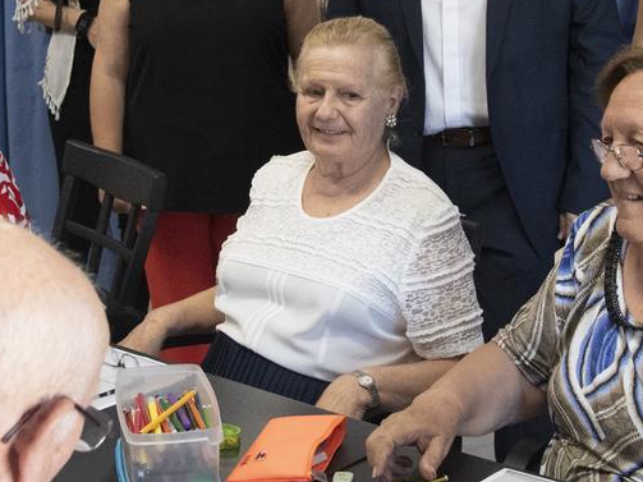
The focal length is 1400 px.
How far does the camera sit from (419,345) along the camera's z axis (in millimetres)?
2504

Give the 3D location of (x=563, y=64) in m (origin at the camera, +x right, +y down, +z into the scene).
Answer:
(0.55, -0.40, 3.18)

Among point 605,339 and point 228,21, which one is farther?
point 228,21

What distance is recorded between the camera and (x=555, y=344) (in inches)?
85.3

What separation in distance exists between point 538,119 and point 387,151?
60cm

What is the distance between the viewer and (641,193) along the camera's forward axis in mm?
1969

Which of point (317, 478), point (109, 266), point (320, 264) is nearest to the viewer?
point (317, 478)

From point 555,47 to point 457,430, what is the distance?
1397 millimetres

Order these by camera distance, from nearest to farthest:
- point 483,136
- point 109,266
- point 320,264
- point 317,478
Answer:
1. point 317,478
2. point 320,264
3. point 483,136
4. point 109,266

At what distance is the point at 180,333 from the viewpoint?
2.82m

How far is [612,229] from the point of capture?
2.12 m

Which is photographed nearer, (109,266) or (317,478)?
(317,478)

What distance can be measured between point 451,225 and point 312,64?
41 centimetres

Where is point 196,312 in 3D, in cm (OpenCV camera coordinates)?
(-25, 14, 281)

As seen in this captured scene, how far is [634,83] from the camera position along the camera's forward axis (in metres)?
2.00

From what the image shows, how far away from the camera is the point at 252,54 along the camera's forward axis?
140 inches

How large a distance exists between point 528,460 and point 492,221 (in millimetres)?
1145

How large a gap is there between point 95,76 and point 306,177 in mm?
1223

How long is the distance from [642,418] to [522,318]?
307 millimetres

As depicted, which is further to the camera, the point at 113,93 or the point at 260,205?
the point at 113,93

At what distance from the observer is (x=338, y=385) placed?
2.31m

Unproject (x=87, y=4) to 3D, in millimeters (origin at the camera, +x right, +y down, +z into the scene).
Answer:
(-706, -714, 4237)

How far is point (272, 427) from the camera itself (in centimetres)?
193
